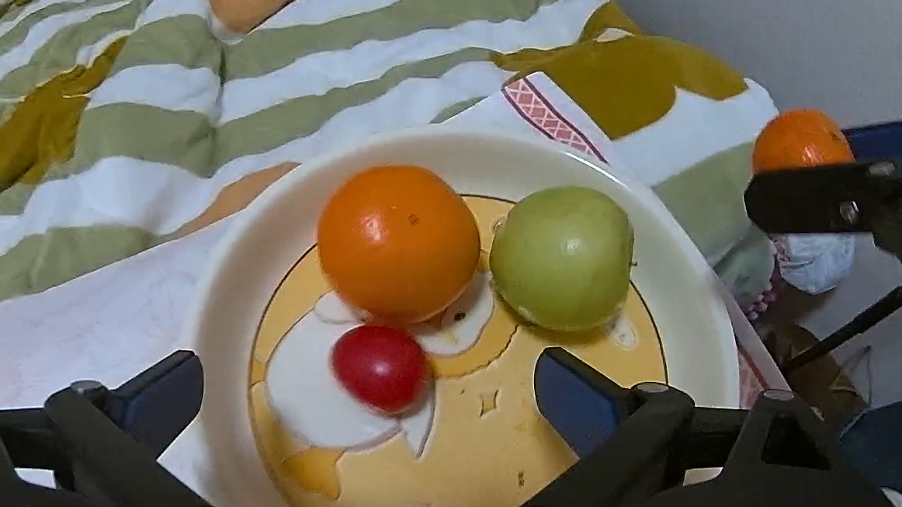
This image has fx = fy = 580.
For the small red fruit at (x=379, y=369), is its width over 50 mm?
no

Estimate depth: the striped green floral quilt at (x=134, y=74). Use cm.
Approximately 55.4 cm.

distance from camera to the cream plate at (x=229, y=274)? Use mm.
Estimated at 213 mm.

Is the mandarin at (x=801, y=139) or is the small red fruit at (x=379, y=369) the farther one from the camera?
I think the small red fruit.

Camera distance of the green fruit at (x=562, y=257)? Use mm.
I'd estimate 189 mm.

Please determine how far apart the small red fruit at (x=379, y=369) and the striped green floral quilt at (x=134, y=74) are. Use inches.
Roughly 19.1 in.

